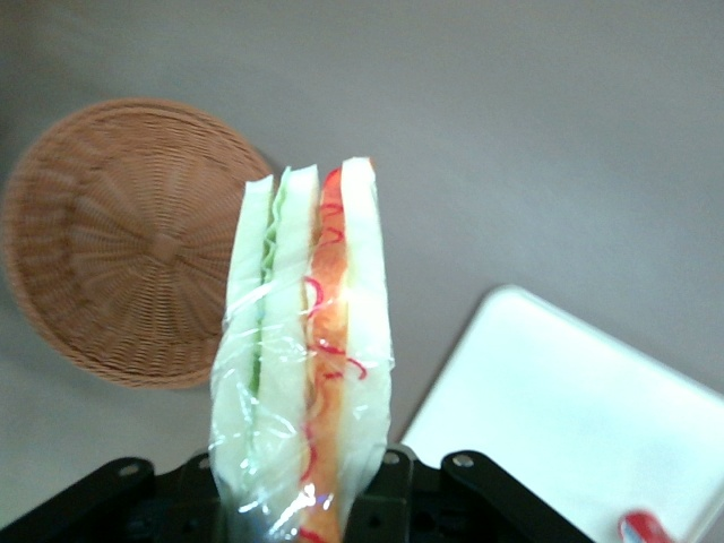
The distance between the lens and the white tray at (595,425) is 516 millimetres.
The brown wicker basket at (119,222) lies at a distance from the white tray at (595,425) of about 590 millimetres.
